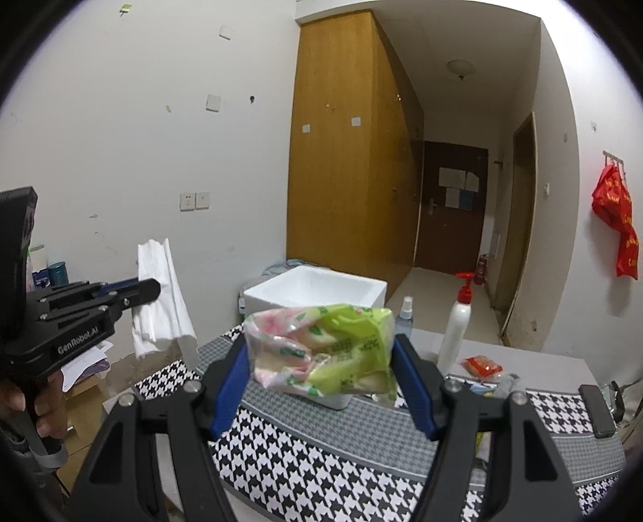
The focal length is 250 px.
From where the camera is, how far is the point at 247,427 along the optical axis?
29.1 centimetres

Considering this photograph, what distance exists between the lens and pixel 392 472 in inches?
8.86

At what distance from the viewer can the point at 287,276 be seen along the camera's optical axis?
43.8 cm

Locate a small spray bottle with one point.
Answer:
(404, 317)

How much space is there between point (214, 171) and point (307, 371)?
127.8 centimetres

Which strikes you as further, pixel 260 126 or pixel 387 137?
pixel 387 137

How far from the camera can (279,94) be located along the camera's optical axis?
1.32 metres

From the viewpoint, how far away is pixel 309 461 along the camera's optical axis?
0.25 metres

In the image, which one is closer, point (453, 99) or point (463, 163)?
point (453, 99)

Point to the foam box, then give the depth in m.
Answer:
(318, 289), 0.478 m

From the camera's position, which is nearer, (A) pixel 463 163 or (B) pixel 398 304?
(B) pixel 398 304

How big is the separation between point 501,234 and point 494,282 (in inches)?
24.01

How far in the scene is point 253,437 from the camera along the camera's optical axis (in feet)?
0.90

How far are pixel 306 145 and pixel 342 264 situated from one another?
0.85 metres

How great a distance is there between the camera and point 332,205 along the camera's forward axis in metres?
1.54

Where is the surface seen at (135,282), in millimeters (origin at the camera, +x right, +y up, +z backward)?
(-150, -7, -156)

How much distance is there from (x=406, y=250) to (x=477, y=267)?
1.27 metres

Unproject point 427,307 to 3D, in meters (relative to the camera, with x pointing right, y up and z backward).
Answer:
(1.120, -0.362, -2.439)

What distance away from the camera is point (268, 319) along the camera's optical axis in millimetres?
112
